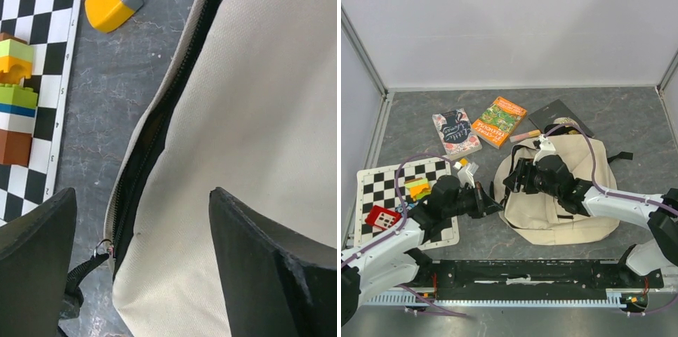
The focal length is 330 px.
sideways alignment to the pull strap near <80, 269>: 0.038 m to the left
